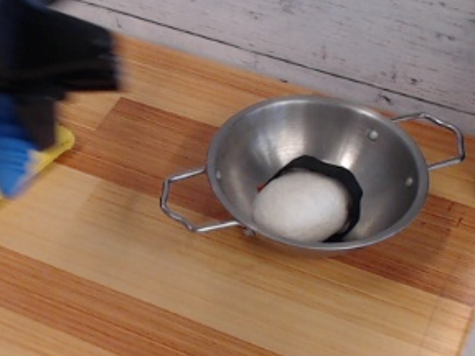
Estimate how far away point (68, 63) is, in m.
0.349
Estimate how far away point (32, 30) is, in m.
0.353
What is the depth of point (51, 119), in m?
0.378
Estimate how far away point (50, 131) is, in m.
0.390
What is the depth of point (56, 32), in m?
0.351
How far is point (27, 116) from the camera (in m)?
0.376
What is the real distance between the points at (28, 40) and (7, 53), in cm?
0.9
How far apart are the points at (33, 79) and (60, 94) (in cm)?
1.6
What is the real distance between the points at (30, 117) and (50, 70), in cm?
2.5
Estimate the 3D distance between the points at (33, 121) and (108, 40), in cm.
5.0
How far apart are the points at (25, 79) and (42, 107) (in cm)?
1.2
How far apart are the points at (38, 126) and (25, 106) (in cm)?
1.9
